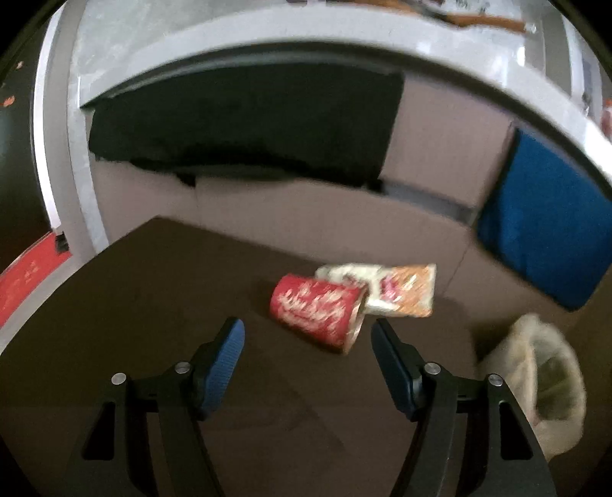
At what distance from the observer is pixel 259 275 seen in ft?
1.016

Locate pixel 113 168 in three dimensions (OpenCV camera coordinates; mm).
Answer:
(-470, -220, 396)

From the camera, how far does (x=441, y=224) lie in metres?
0.262

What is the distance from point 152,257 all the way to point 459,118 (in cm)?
45.2

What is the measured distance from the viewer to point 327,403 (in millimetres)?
179

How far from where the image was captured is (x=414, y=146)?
0.738ft

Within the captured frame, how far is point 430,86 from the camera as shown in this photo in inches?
7.02

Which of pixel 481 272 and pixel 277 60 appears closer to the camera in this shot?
pixel 277 60

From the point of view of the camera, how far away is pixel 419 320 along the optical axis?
0.273 m

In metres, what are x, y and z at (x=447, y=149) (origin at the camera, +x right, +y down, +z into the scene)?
(0.160, -0.124, 0.212)

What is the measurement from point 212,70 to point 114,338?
14.05 inches

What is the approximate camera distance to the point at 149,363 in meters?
0.177

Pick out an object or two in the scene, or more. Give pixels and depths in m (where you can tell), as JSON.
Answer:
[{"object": "bin", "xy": [543, 386]}, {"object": "red paper cup", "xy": [319, 312], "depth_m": 0.208}, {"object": "black cushion", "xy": [245, 118], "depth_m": 0.246}, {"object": "orange-and-white snack wrapper", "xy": [402, 293], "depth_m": 0.281}, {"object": "dark table", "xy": [134, 306], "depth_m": 0.226}]

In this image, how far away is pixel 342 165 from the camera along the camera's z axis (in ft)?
0.836

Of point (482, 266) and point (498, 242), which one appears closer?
point (498, 242)

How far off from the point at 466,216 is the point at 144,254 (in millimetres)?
469

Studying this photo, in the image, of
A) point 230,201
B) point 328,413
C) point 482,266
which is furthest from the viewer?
point 230,201

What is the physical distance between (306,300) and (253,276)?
0.376ft
